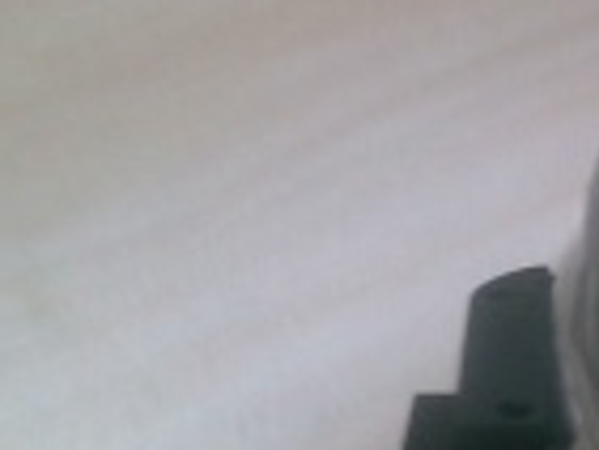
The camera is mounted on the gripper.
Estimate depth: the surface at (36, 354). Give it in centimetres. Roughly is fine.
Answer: 27 cm
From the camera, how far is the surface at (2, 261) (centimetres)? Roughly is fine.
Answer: 28 cm
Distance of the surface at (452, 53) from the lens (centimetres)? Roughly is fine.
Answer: 30 cm
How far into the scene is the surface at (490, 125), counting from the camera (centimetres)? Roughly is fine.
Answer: 30 cm
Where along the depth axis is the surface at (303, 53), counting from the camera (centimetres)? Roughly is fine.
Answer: 30 cm
